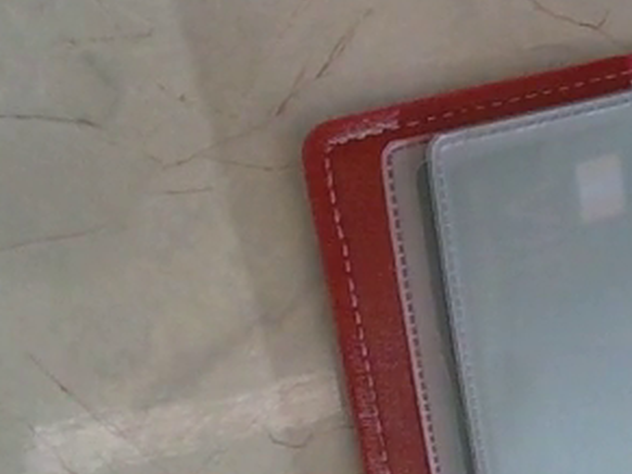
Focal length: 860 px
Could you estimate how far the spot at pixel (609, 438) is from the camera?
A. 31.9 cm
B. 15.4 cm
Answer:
B. 15.4 cm
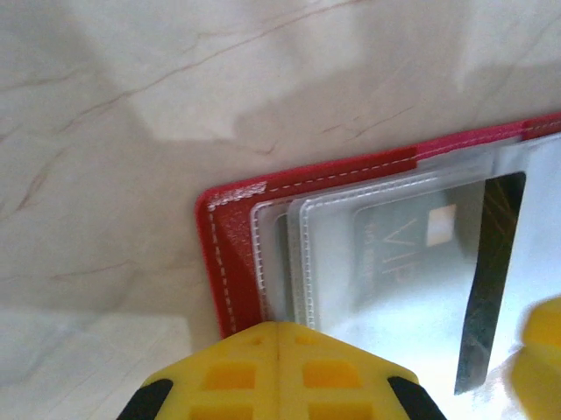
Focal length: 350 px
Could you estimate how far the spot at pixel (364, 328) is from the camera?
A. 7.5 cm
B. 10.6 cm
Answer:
B. 10.6 cm
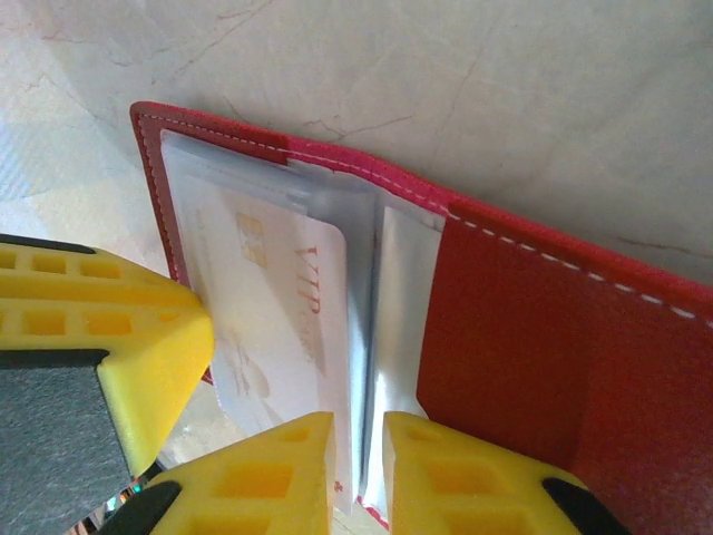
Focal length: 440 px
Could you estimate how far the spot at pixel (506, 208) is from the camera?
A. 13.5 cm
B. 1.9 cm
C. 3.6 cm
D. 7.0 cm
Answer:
D. 7.0 cm
